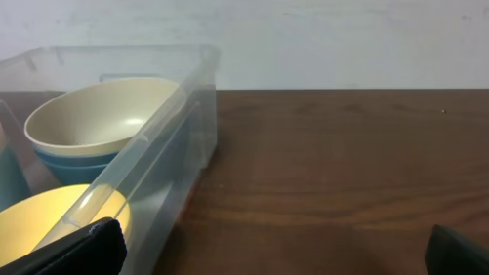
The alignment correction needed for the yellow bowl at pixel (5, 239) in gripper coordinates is 212 mm left and 111 mm down.
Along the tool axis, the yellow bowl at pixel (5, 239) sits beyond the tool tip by 119 mm.
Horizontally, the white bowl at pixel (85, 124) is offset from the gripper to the left.
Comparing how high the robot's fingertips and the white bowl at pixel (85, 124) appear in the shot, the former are lower.
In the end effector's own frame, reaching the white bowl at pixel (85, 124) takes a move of 237 mm left, 86 mm down and 295 mm forward.
